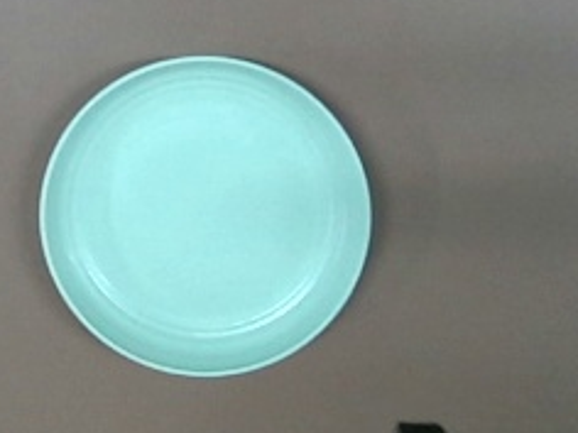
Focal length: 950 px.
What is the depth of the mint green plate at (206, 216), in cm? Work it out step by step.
Physical size ~ 19.9 cm
Opposite edges: (40, 216), (368, 216)
Size in the image = 368 - 40 = 328 px
Distance = focal length * physical size / size in the image = 950 * 19.9 / 328 = 57.6 cm
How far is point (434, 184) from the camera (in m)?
0.593
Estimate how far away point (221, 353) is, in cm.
59.6
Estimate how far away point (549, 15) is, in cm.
57.5
